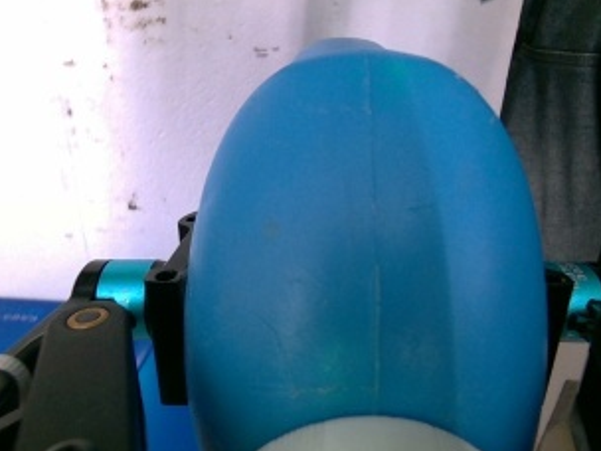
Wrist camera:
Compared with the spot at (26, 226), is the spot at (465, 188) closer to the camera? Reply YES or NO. YES
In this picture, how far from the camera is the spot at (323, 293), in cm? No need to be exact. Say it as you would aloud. seven centimetres
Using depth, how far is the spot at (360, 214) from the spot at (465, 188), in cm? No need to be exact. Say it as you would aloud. two centimetres
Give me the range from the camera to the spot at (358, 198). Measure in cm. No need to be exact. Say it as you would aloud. seven centimetres
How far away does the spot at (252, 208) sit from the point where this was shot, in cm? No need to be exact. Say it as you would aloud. seven centimetres
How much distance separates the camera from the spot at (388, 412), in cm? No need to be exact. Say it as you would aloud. six centimetres
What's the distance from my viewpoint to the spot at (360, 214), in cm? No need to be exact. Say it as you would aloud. seven centimetres
